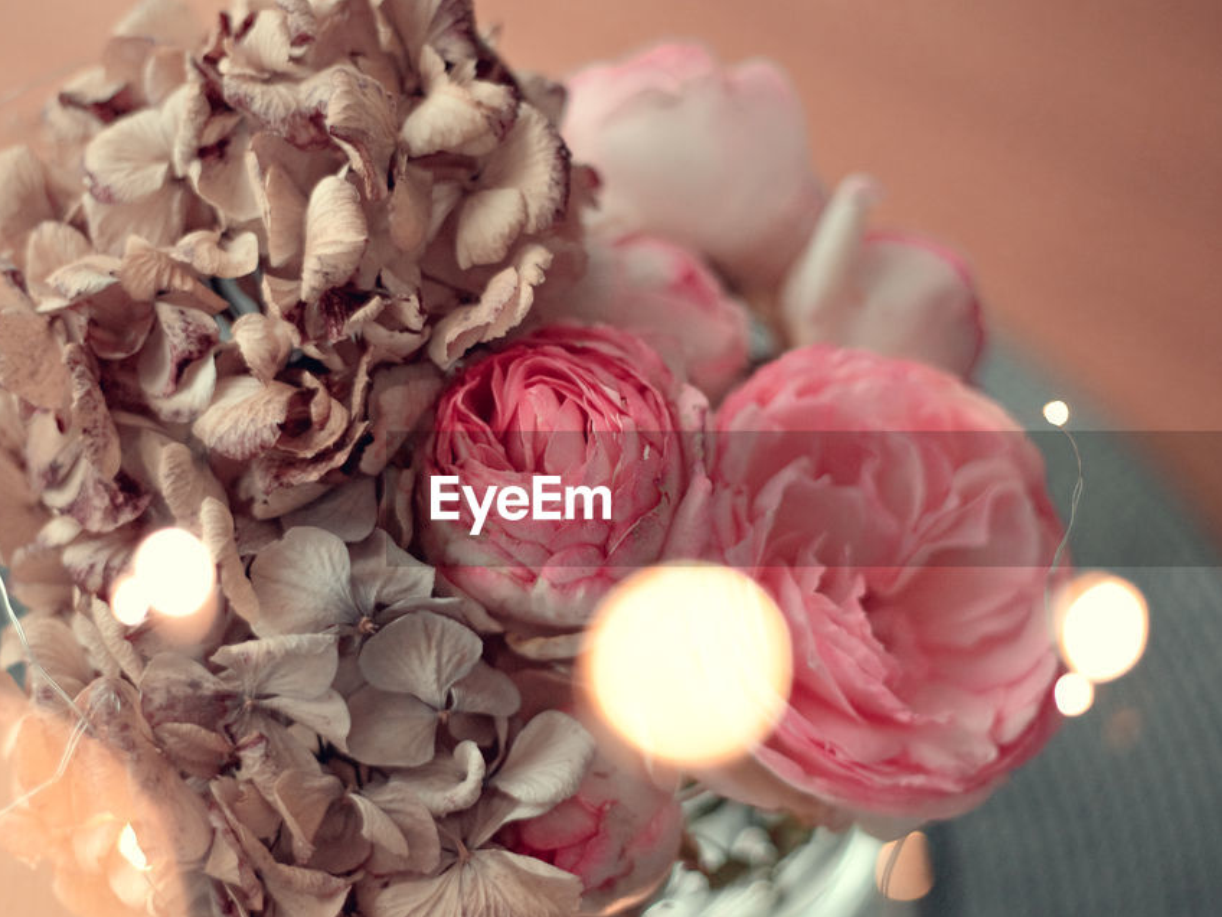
The true length of the pink rose at (888, 580), not its pixel size, is 0.08m.
The pink rose at (888, 580) lies at a distance from the dried hydrangea at (265, 436) of about 0.10m.
The dried hydrangea at (265, 436) appears at a camera distance of 0.27m.
